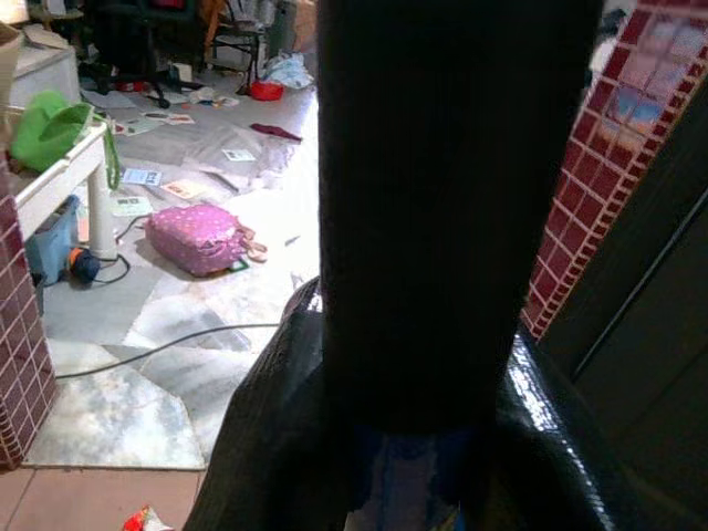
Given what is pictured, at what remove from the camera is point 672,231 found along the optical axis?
0.637 metres

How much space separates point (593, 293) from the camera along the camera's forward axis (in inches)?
27.54

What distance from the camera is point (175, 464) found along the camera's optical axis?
0.863 m

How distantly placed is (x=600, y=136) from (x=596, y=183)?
7.0 cm

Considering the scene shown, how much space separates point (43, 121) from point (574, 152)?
3.625 feet

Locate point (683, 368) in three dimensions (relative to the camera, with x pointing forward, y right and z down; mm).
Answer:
(722, 530, 173)

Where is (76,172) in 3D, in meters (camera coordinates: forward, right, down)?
(0.993, -0.612, -0.197)

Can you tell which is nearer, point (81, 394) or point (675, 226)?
point (675, 226)

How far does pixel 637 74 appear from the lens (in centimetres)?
61.1

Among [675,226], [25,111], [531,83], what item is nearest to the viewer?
[531,83]

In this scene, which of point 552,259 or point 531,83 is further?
point 552,259

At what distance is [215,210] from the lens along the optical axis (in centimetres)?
139.7

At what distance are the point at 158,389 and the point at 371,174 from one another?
1.049 m

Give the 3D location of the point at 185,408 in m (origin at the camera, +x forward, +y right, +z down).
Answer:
(0.958, -0.358, 0.314)

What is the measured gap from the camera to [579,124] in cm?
71.6

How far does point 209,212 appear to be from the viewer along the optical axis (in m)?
1.366

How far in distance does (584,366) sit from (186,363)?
84.5cm

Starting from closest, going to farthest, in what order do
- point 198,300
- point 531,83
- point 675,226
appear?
point 531,83
point 675,226
point 198,300

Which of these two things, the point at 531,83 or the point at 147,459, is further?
the point at 147,459

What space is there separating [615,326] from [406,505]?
80.5 cm

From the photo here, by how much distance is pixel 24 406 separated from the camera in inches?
31.27

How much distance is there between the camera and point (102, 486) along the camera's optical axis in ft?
2.642

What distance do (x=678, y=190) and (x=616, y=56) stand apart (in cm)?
21.9
